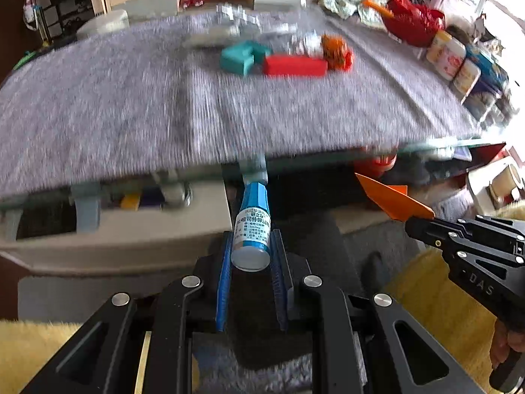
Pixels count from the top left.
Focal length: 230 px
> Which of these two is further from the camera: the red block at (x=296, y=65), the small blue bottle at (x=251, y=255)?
The red block
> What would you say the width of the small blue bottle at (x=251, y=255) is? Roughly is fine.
Around 2 centimetres
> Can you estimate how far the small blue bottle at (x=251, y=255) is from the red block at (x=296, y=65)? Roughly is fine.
Around 23 centimetres
